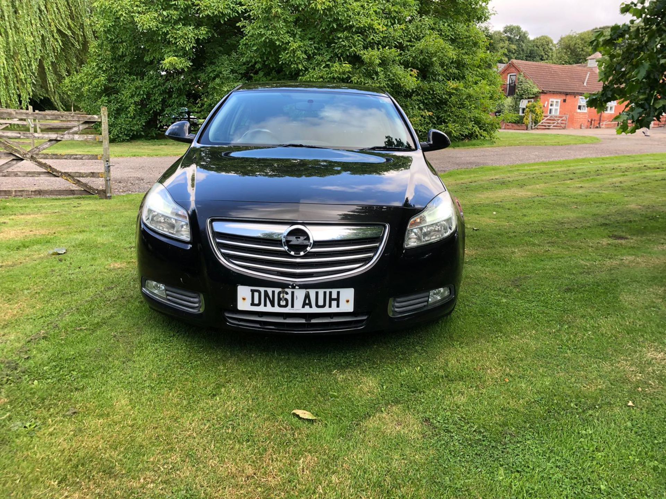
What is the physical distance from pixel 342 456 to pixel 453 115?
19.9 metres

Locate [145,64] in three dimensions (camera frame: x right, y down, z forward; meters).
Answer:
(-8.30, -8.19, 21.58)

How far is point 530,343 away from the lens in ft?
9.74

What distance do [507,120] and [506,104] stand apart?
1996 centimetres

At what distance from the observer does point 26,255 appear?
4543mm

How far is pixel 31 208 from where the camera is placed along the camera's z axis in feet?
22.5

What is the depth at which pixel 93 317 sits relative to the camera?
321cm

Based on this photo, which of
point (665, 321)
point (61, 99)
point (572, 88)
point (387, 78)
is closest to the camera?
point (665, 321)

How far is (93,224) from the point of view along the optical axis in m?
5.86

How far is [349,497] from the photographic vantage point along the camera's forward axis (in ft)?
5.77

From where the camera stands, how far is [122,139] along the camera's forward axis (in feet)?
70.0

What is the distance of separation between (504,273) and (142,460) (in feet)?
11.0

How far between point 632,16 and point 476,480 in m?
4.86

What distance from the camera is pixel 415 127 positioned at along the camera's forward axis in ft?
59.9

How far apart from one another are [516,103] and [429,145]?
45204 millimetres

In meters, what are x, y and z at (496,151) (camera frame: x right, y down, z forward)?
(5.98, -3.56, 17.75)

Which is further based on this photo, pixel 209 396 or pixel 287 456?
pixel 209 396

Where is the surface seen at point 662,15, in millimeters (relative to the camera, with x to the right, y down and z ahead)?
(3114, -2213, 4598)

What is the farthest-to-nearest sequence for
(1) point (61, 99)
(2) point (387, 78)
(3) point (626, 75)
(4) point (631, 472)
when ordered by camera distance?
1. (1) point (61, 99)
2. (2) point (387, 78)
3. (3) point (626, 75)
4. (4) point (631, 472)

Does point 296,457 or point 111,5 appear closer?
point 296,457

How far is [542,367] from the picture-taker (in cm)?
267

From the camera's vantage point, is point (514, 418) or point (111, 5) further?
point (111, 5)

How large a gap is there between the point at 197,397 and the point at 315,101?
2654mm
